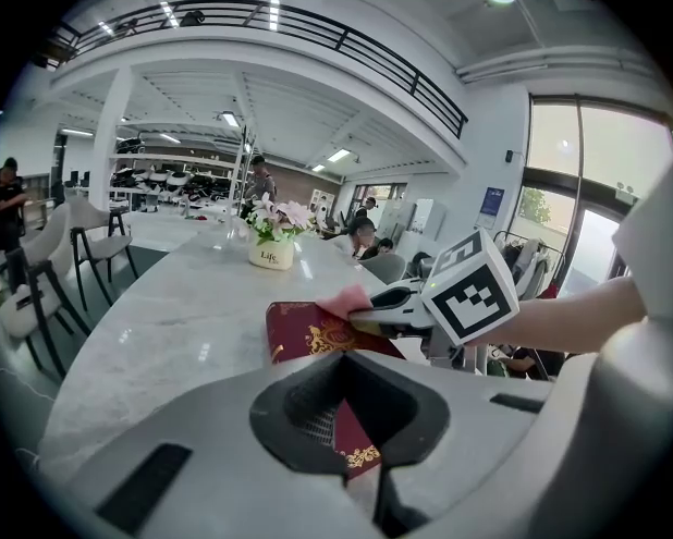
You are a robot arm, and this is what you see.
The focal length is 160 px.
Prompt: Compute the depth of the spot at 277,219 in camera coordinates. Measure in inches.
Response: Around 14.8 inches.

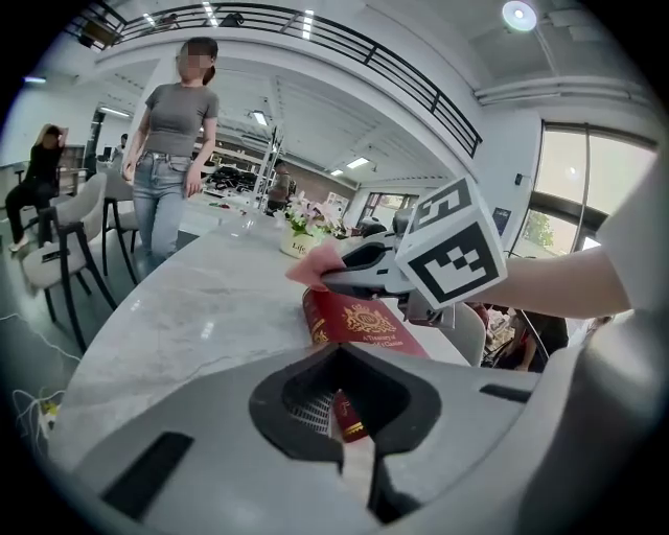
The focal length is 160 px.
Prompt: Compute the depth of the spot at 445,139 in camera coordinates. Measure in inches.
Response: Around 70.6 inches.

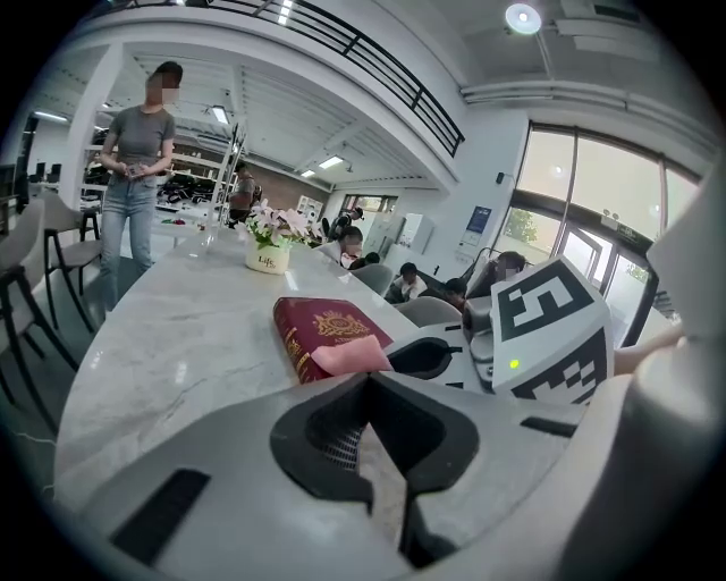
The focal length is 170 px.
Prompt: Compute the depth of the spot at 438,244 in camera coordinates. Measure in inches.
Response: Around 117.8 inches.

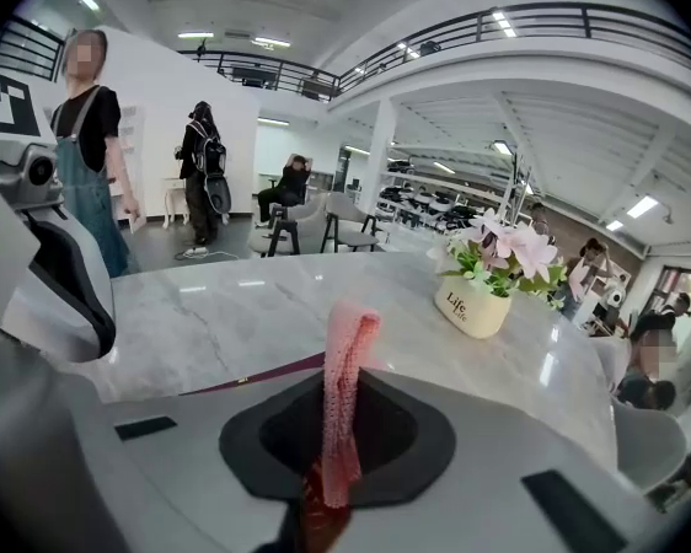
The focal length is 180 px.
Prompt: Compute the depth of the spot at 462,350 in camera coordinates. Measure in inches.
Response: Around 9.2 inches.

